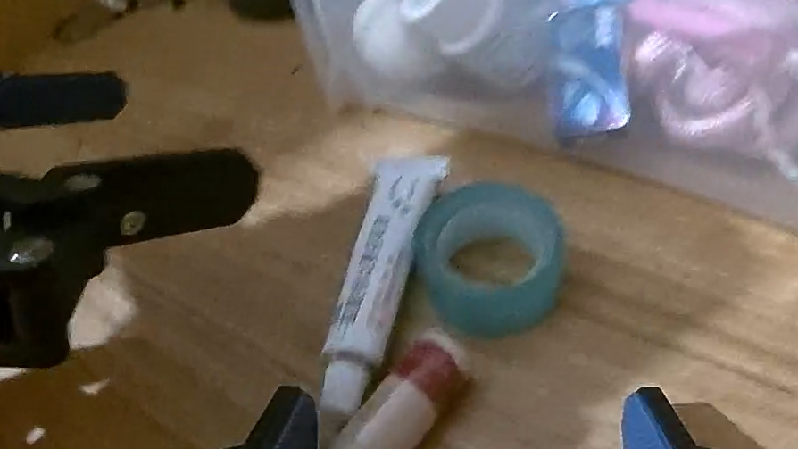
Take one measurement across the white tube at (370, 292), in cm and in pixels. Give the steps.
Physical size ≈ 1.6 cm
Opposite edges: (342, 283), (400, 303)
Size in pixels = √((400 − 342)² + (303 − 283)²) = 61 px
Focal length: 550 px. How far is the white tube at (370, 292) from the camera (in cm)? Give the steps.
Depth = focal length × physical size ÷ size in pixels = 550 × 1.6 ÷ 61 = 14.4 cm
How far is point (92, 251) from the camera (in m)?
0.087
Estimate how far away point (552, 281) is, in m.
0.136
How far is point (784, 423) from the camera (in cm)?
11.8
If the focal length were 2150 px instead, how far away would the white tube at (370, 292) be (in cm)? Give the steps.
Depth = focal length × physical size ÷ size in pixels = 2150 × 1.6 ÷ 61 = 56.4 cm
